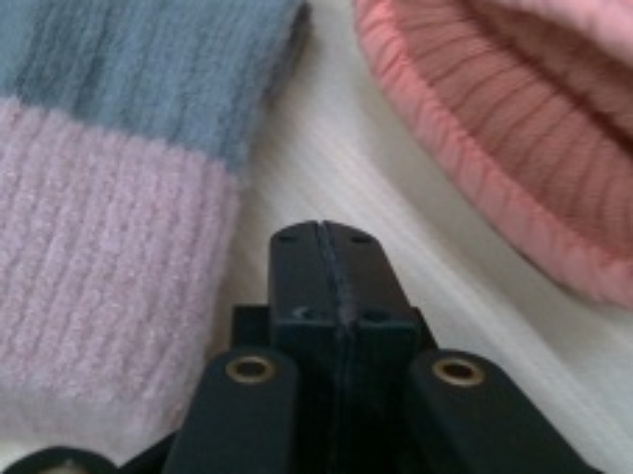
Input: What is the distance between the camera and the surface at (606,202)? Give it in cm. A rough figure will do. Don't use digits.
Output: eleven centimetres
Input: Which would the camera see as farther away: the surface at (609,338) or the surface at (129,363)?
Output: the surface at (609,338)
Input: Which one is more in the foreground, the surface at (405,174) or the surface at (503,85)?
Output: the surface at (503,85)
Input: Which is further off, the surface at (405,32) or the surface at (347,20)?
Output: the surface at (347,20)
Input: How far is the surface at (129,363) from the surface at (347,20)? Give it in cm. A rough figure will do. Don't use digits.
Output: ten centimetres
